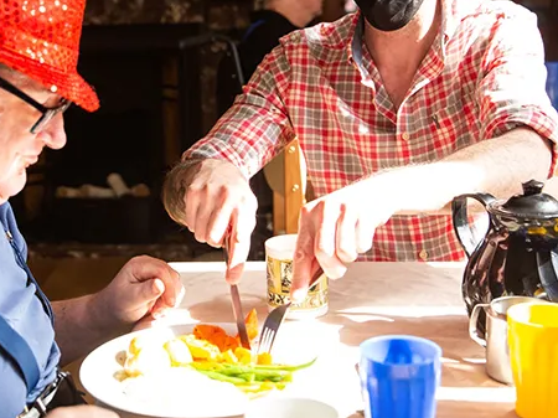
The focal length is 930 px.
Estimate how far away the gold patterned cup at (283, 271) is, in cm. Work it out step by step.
Edge pixels: (296, 234), (296, 319)
Real size ≈ 12.5 cm
Size in pixels = 319 - 234 = 85 px
Distance = focal length * real size / size in pixels = 930 * 12.5 / 85 = 136.8 cm
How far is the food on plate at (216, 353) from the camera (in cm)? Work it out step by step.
Edge pixels: (130, 339), (314, 361)
Real size ≈ 23.2 cm
Size in pixels = sqrt((314 - 130)^2 + (361 - 339)^2) = 185 px
Distance = focal length * real size / size in pixels = 930 * 23.2 / 185 = 116.6 cm
